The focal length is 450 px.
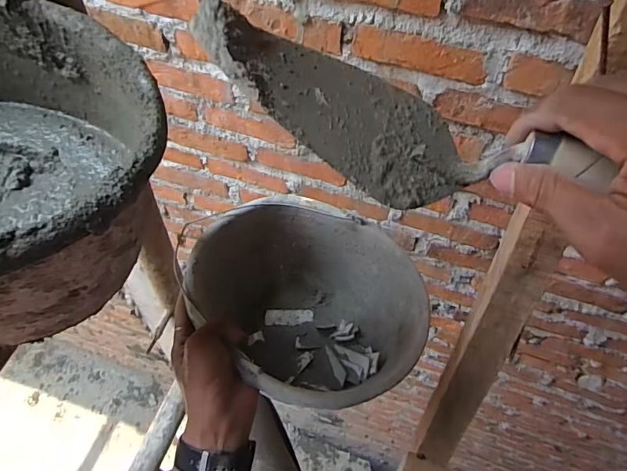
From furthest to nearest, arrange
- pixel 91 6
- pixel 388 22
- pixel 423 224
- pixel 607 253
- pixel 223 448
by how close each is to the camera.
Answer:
pixel 423 224 → pixel 91 6 → pixel 388 22 → pixel 223 448 → pixel 607 253

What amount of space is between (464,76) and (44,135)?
0.56 meters

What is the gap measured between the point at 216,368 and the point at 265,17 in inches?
21.13

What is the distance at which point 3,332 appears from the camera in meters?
0.28

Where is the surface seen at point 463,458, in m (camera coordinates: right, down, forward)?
(0.679, 1.006, 2.021)

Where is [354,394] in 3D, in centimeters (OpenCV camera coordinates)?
(3.9, 15.1, 42.4)

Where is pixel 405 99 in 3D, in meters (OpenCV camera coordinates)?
(0.057, -0.084, 0.277)

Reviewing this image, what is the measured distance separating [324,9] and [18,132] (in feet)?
1.54

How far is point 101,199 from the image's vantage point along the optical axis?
0.684ft

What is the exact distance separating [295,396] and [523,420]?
144.2 cm

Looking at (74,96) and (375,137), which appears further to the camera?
(74,96)

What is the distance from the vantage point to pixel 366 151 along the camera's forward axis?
0.24 meters

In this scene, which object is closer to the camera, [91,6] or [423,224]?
[91,6]

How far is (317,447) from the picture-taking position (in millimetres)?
2530

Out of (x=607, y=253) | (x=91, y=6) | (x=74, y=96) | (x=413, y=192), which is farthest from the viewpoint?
(x=91, y=6)

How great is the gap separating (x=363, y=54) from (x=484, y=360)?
463 millimetres

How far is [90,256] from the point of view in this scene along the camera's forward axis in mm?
256

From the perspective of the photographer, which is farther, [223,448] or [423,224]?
[423,224]

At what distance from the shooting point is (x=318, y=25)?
667mm

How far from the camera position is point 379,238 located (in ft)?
1.70

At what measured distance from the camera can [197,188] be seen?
1088 millimetres

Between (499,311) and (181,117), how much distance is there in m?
0.72

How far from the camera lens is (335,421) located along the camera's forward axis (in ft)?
7.37
